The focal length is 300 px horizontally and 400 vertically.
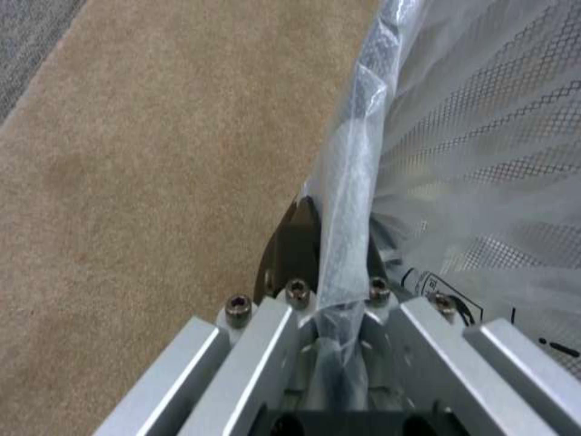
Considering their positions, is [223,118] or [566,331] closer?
[566,331]

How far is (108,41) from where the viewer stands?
435 mm

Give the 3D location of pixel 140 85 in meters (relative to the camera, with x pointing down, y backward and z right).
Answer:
(-0.148, -0.425, -0.218)

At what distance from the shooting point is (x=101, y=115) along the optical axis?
0.40 meters

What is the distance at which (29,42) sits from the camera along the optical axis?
41.0 centimetres

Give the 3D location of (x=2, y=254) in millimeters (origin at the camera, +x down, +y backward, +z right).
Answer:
(28, -324, -321)

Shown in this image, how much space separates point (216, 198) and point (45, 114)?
237 millimetres

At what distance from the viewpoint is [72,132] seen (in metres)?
0.38

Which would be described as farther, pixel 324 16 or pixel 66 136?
pixel 324 16

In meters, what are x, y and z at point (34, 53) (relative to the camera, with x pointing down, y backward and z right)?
(-0.176, -0.407, -0.359)

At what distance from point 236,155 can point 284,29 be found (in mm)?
217

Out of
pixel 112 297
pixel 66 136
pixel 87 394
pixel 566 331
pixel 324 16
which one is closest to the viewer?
pixel 566 331

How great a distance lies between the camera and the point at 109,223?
0.36 meters

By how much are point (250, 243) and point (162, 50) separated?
10.61 inches

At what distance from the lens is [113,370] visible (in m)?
0.32

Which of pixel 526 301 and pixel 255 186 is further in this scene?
pixel 255 186

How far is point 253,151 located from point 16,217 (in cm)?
29.2

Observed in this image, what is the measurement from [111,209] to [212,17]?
0.29 metres

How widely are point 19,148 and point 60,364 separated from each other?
8.38 inches

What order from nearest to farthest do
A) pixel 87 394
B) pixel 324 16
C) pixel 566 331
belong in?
pixel 566 331 → pixel 87 394 → pixel 324 16

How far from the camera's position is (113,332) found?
12.81 inches

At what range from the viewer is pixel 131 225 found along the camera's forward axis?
36.4 centimetres

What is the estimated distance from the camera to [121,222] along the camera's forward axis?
362mm
